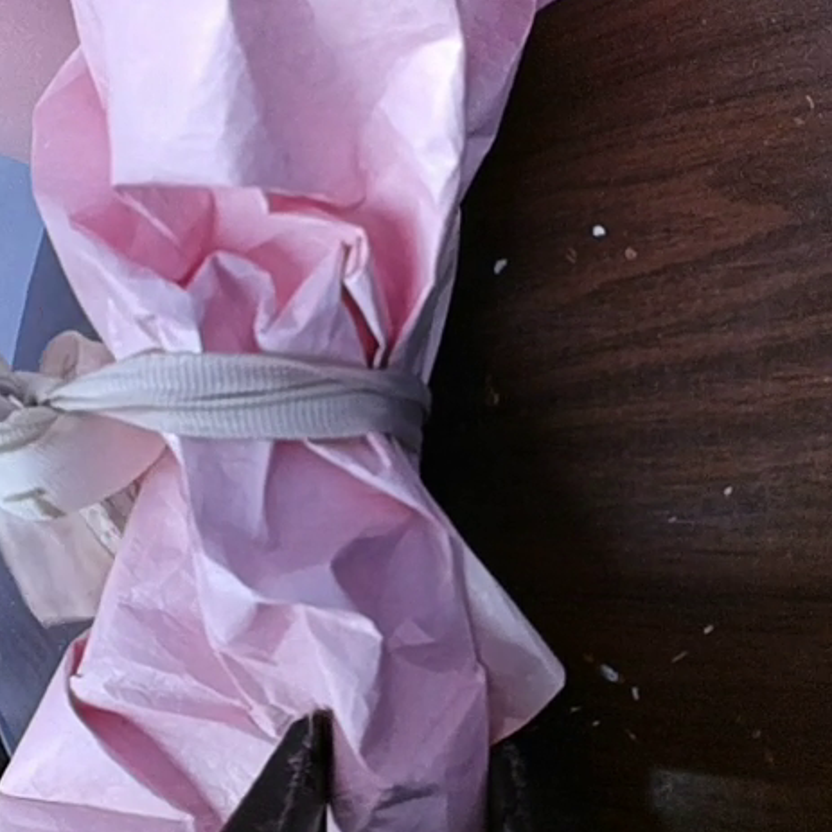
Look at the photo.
Along the approach vector, what's the offset from the TCP to the crinkled pink paper at 257,160? Tell me briefly. -> Still 1.0 centimetres.
how do i move the hand so it points straight at the crinkled pink paper at 257,160, left/right and up/down
Tell me briefly. -> Roughly 1.8 centimetres to the left and 8.8 centimetres up.
